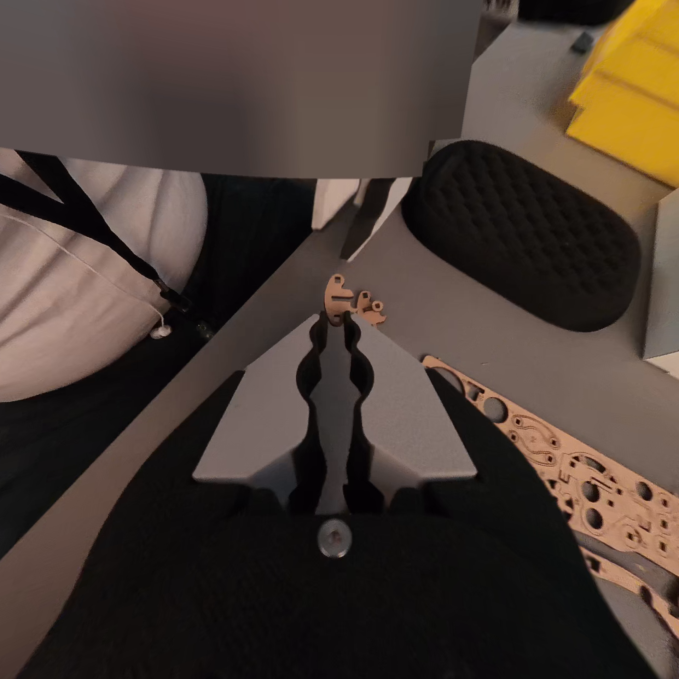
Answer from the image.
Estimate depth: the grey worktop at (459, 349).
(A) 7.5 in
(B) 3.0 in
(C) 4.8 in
A
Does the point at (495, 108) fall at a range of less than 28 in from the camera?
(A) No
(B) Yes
B
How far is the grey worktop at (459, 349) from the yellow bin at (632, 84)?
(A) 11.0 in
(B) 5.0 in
A
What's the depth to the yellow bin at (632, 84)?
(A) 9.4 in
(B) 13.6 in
A
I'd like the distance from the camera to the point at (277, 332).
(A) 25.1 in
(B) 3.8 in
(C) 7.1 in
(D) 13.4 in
C
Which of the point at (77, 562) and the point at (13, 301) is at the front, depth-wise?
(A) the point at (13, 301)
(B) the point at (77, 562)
B
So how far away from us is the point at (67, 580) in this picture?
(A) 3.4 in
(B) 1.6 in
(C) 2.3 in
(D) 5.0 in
D
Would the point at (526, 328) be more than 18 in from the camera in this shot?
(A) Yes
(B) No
B
